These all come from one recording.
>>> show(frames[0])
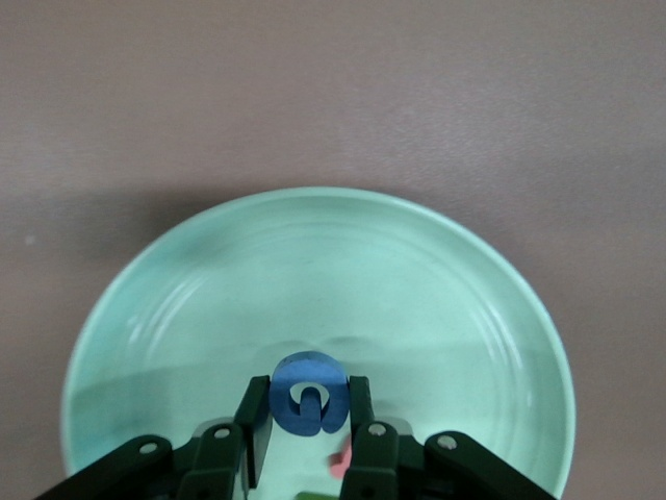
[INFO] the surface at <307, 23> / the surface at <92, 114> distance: 0.09 m
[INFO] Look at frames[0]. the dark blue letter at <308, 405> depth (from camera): 0.15 m
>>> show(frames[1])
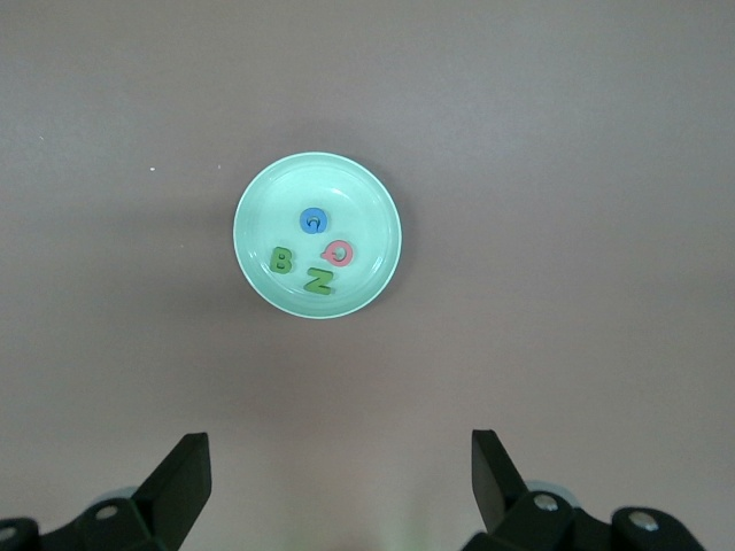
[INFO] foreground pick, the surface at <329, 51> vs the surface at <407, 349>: The surface at <329, 51>
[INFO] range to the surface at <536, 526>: 0.10 m
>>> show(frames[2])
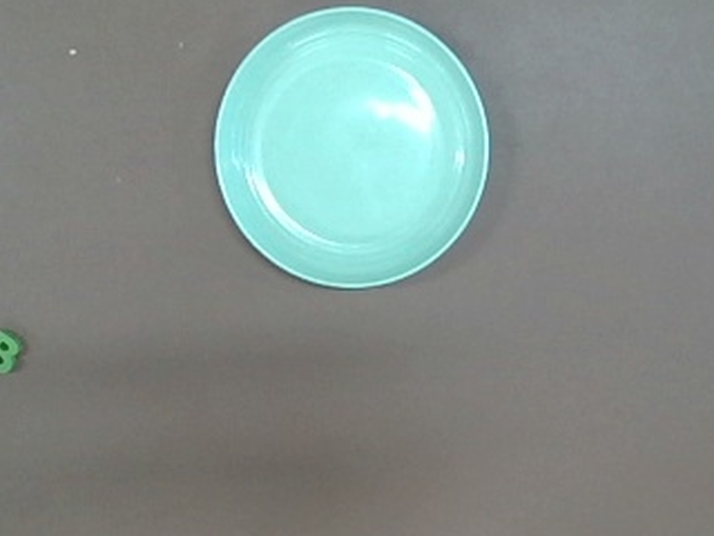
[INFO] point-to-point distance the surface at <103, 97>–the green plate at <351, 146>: 0.19 m
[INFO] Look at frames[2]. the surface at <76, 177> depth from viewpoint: 0.68 m
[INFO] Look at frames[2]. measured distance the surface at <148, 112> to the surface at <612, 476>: 0.46 m
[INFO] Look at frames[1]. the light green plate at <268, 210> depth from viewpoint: 0.54 m
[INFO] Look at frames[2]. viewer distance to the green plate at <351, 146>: 0.66 m
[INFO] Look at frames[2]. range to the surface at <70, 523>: 0.71 m
